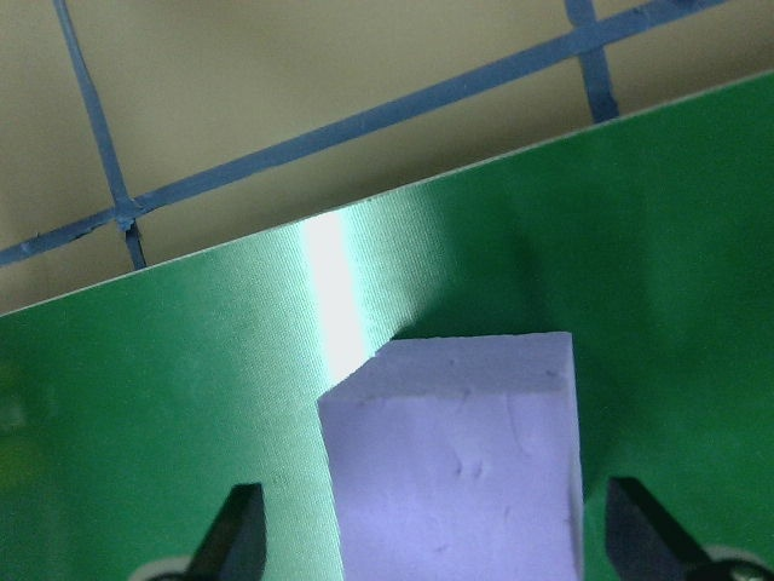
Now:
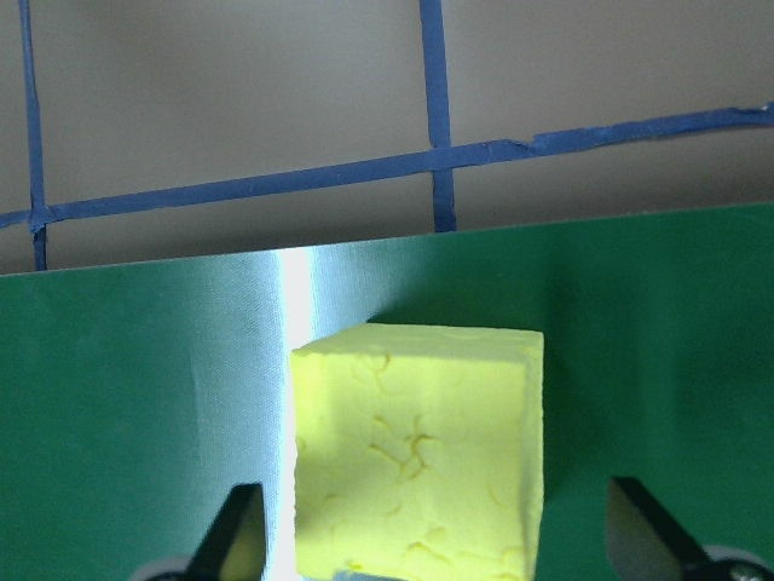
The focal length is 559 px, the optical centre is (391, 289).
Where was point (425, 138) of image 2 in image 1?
[562, 19]
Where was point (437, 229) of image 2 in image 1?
[596, 121]
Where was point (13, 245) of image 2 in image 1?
[105, 248]
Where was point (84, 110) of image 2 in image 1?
[148, 84]
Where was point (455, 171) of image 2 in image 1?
[607, 48]
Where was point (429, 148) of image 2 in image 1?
[570, 29]
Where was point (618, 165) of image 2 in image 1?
out of view
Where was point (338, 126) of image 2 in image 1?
[452, 29]
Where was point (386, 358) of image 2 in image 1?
moved
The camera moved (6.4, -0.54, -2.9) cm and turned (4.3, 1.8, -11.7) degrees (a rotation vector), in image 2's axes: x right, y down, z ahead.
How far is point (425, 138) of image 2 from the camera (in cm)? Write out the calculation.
Same point in image 1: (562, 19)
Lens distortion: small
With the camera's turn undone = (562, 19) rotated by (-4.3, -1.8, 11.7) degrees = (583, 108)
Disparity in x = 583 − 425 = 158 px
Pixels from centre = 583 − 391 = 192 px
Depth = (focal length × move right − pixels from centre × move ahead) ÷ disparity = (559 × 6.4 − 192 × (-2.9)) ÷ 158 = (3577.6 − (-556.8)) ÷ 158 = 4134.4 ÷ 158 = 26.2 cm
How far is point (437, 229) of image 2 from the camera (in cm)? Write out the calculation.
Same point in image 1: (596, 121)
Lens distortion: small
With the camera's turn undone = (596, 121) rotated by (-4.3, -1.8, 11.7) degrees = (598, 209)
Disparity in x = 598 − 437 = 161 px
Pixels from centre = 598 − 391 = 207 px
Depth = (focal length × move right − pixels from centre × move ahead) ÷ disparity = (559 × 6.4 − 207 × (-2.9)) ÷ 161 = (3577.6 − (-600.3)) ÷ 161 = 4177.9 ÷ 161 = 25.9 cm
